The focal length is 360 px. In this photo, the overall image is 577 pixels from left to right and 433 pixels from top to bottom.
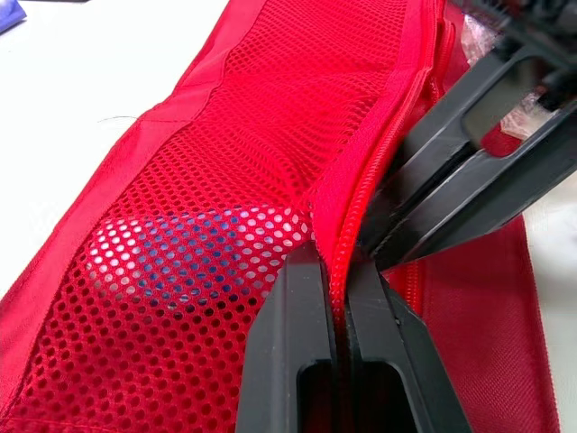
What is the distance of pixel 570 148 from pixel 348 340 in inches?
2.59

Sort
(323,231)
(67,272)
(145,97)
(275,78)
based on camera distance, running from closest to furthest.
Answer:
(323,231), (67,272), (275,78), (145,97)

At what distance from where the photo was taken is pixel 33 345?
0.099 meters

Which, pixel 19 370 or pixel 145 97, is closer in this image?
pixel 19 370

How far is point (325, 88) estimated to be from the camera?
0.456 ft

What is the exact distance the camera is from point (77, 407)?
88 millimetres

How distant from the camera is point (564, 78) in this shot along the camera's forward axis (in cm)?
8.1

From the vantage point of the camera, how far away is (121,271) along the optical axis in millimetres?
110

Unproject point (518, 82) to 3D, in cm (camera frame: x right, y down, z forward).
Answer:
(5.9, -3.4, 8.9)

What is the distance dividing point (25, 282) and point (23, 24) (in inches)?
12.81

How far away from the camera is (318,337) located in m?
0.058

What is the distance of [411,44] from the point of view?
0.138 metres

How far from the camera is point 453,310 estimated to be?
10.7cm

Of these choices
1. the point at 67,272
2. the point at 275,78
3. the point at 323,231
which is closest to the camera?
the point at 323,231

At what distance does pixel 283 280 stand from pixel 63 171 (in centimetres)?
15.9

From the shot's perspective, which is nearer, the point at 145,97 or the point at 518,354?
the point at 518,354

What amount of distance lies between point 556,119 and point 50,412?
14.0 centimetres

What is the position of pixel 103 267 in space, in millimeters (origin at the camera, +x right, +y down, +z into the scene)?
(-59, 16, 112)

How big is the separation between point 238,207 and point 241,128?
0.041 meters

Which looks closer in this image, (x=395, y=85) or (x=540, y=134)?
(x=540, y=134)

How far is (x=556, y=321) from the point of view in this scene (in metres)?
0.104

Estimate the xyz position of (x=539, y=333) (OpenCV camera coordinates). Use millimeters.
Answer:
(75, 35, 104)

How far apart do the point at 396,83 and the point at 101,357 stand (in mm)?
128
